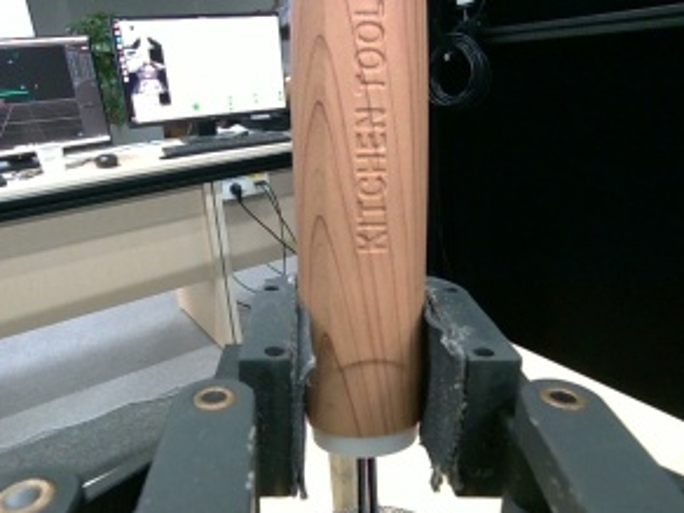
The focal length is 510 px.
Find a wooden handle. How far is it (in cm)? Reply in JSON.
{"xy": [359, 38], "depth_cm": 8.6}
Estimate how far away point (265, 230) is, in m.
1.914
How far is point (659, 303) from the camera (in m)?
1.071
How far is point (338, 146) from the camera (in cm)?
8.8
